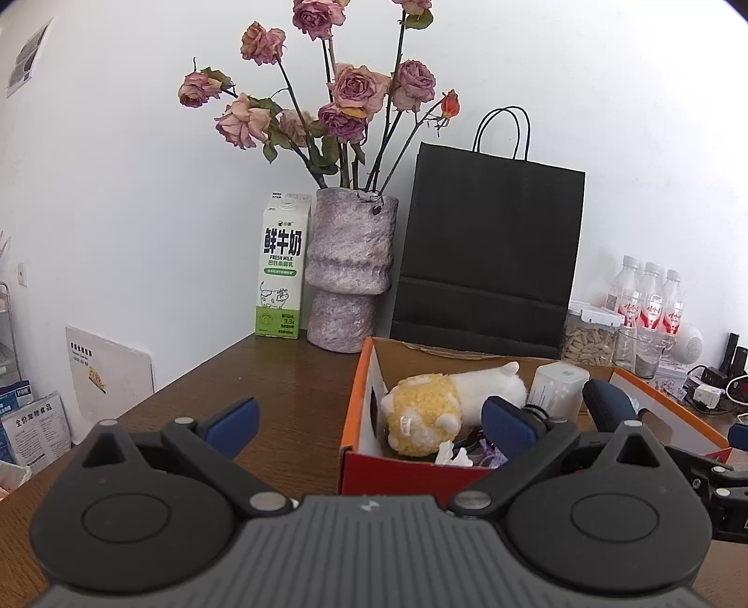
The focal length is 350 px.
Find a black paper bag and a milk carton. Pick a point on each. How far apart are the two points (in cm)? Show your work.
Black paper bag: pixel (492, 237), depth ≈ 46.3 cm
Milk carton: pixel (286, 214), depth ≈ 51.6 cm
Difference in the image plane ≈ 30.4 cm
Depth difference = 51.6 - 46.3 = 5.3 cm
Distance = √(difference in the image plane² + depth difference²) = √(30.4² + 5.3²) = 30.9 cm
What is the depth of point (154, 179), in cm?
64.6
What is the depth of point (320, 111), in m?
0.368
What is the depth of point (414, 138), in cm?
54.4
